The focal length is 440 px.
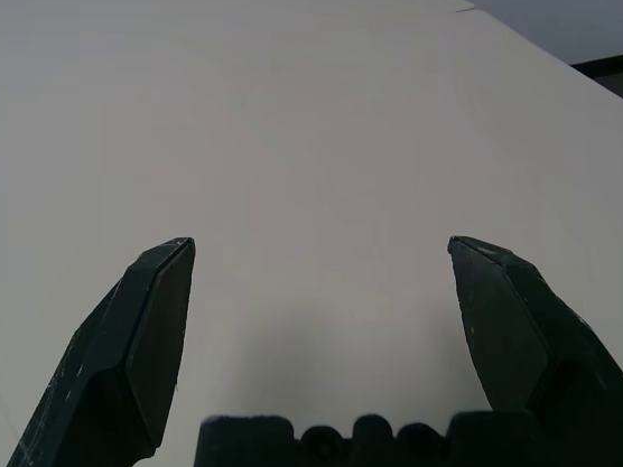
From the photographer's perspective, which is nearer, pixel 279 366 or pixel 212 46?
pixel 279 366

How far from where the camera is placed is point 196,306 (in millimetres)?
207

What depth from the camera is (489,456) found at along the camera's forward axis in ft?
0.192

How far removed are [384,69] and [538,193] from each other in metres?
0.179

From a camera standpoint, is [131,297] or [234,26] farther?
[234,26]

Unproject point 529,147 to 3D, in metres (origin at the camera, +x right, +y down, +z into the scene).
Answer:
(0.139, -0.055, 0.286)

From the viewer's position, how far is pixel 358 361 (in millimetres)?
184

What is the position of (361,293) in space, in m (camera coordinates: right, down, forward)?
(0.023, 0.028, 0.208)

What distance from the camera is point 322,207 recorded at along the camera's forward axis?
0.829 feet

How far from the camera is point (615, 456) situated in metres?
0.070

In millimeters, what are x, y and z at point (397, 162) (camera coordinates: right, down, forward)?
(54, -44, 280)

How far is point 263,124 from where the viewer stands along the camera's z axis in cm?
32.0

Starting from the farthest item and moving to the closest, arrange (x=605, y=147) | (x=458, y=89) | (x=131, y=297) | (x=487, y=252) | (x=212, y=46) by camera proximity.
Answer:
(x=212, y=46) > (x=458, y=89) > (x=605, y=147) > (x=487, y=252) > (x=131, y=297)

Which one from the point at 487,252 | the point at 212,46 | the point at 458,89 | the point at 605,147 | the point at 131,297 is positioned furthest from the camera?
the point at 212,46

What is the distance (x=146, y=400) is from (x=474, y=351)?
0.076 m

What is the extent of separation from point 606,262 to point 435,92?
182mm

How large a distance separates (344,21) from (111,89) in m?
0.246

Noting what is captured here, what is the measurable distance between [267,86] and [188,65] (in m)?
0.092

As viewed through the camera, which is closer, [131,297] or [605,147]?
[131,297]

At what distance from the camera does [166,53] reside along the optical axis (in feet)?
1.399

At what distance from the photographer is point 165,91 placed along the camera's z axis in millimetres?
367

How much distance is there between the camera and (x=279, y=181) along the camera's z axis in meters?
0.271

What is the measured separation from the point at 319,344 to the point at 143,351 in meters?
0.116
